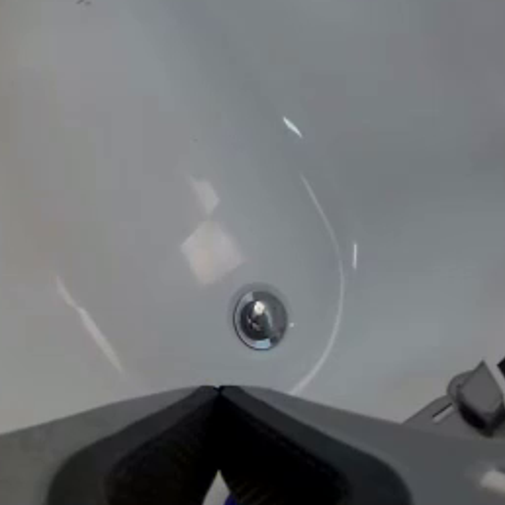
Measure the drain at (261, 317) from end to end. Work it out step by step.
Actual size ~ 7.4 cm
Opposite edges: (261, 288), (261, 349)
Size in the image = 349 - 288 = 61 px
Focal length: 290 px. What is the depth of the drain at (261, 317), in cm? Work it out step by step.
Depth = focal length * actual size / size in the image = 290 * 7.4 / 61 = 35.2 cm
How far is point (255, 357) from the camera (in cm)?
33.4
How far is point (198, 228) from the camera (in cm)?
34.7
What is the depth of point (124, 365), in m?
0.292
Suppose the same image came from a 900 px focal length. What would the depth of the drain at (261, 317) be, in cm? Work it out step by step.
Depth = focal length * actual size / size in the image = 900 * 7.4 / 61 = 109.2 cm
